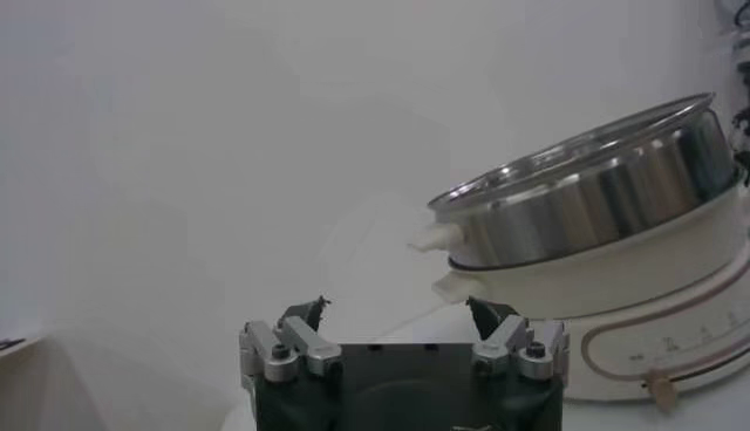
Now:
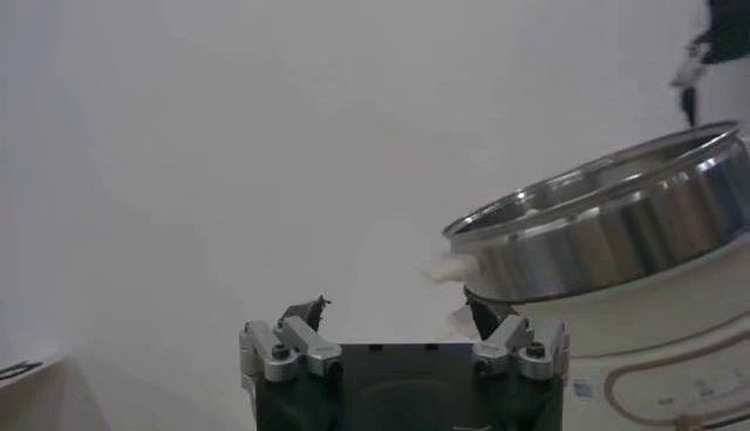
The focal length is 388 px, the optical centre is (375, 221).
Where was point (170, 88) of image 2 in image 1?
[150, 62]
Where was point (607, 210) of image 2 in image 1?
[586, 176]
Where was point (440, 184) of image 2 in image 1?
[425, 162]
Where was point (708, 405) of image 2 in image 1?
[674, 360]
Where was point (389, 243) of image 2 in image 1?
[375, 220]
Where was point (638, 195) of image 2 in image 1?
[615, 161]
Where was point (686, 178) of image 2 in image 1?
[660, 145]
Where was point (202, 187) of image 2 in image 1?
[185, 164]
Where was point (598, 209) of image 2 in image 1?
[577, 175]
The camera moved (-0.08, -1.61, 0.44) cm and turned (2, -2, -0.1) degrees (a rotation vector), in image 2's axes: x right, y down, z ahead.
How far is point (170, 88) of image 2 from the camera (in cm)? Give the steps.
In image 1: (150, 62)
Lens distortion: small
Corrected for the turn = (150, 62) rotated by (-2, 2, 0.1) degrees = (171, 80)
Disparity in y = 80 - 88 = -8 px, too small to triangulate
Estimated depth: about 63.3 cm
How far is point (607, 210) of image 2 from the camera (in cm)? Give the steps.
In image 1: (586, 176)
Lens distortion: small
Corrected for the turn = (586, 176) rotated by (-2, 2, 0.1) degrees = (603, 189)
Disparity in y = 189 - 210 = -21 px
Pixels from centre = 189 - 221 = -32 px
Depth = (focal length * move down - pixels from centre * move ahead) / disparity = (388 * (-1.61) - (-32) * 0.44) / (-21) = (-624.68 - (-14.08)) / (-21) = -610.6 / (-21) = 29.1 cm
